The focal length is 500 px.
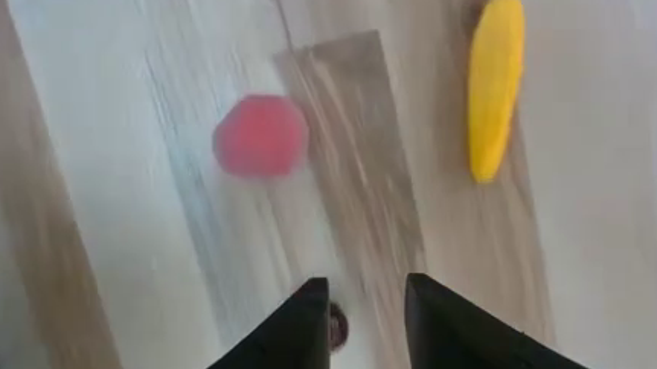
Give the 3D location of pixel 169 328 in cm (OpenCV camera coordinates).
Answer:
(-6.5, 5.9, 19.7)

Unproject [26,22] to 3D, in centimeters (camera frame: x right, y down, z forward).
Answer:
(-11.3, -6.1, 18.4)

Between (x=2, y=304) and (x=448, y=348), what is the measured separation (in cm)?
19.7

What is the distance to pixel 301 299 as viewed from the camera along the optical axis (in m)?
0.089

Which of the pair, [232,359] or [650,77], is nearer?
[232,359]

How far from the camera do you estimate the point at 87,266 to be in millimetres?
195

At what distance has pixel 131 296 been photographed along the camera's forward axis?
0.642ft

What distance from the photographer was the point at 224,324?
7.73 inches

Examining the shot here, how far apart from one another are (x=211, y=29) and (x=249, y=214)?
7.0 centimetres

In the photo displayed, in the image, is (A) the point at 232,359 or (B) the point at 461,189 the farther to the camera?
(B) the point at 461,189

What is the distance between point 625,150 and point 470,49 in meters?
0.070

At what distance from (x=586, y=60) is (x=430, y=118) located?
0.059 metres

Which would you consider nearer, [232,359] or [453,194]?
[232,359]

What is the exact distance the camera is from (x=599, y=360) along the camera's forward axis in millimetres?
196

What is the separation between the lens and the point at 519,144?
0.611ft

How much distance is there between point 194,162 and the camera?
0.620ft

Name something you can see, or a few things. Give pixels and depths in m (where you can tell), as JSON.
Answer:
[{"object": "pink ball", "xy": [258, 136], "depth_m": 0.167}, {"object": "tiny dark berry", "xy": [337, 330]}]

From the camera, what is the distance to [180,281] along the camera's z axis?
0.195 metres
